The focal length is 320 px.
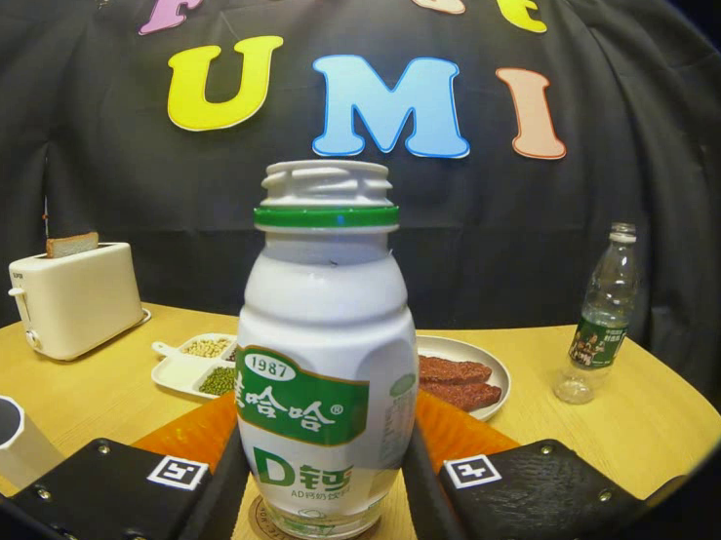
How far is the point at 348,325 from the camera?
2.96 inches

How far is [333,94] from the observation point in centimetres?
62.4

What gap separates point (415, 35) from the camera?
587 millimetres

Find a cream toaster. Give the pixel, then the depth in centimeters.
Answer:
[79, 298], 33.8 centimeters

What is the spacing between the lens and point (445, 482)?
0.218 ft

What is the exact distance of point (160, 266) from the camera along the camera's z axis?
71.0cm

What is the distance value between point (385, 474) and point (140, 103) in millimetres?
1053

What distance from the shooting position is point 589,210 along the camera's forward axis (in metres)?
0.656

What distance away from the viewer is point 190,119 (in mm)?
646

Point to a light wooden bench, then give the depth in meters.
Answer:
[89,396], 0.255 meters

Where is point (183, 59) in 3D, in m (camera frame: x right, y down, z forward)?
(-0.486, -0.690, 0.611)

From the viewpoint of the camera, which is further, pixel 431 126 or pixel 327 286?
pixel 431 126

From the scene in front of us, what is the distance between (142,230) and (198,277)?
224mm

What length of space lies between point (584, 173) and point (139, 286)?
1.236 meters

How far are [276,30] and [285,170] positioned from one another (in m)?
0.887

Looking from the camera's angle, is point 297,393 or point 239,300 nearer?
point 297,393

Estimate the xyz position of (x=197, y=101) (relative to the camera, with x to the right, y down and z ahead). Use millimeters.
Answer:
(-410, -500, 637)

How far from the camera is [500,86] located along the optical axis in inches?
24.06

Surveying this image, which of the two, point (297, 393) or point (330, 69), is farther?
point (330, 69)
